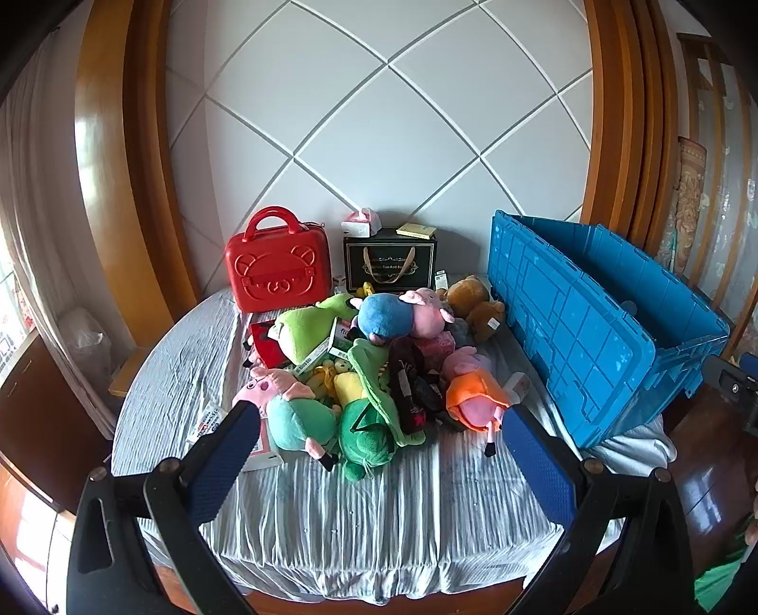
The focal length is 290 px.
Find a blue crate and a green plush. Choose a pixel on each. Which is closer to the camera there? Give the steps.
Blue crate: pixel (611, 368), depth ≈ 33.2 cm
Green plush: pixel (367, 357), depth ≈ 45.9 cm
Compare the depths: 33.2 < 45.9
Closer to the camera: blue crate
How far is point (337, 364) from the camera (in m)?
0.519
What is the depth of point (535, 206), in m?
0.760
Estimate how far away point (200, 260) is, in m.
0.948
